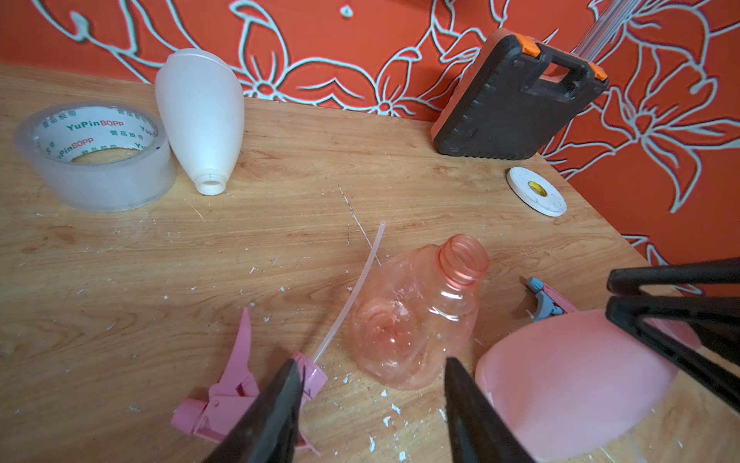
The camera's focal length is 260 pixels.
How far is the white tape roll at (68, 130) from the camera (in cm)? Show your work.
True span ≈ 9.9 cm
Edge pixels: (87, 101), (102, 211)
Span in the image = √((102 − 87)² + (211 − 101)²) = 111 px
Depth = focal length × true span / span in the image = 260 × 9.9 / 111 = 23.2 cm
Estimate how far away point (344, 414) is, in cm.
19.0
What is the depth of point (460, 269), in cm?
14.5
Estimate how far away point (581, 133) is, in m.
0.664
